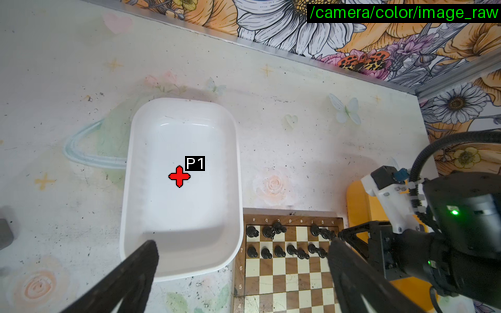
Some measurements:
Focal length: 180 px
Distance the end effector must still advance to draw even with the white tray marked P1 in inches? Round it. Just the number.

8

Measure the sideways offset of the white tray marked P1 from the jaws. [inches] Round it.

left: 5

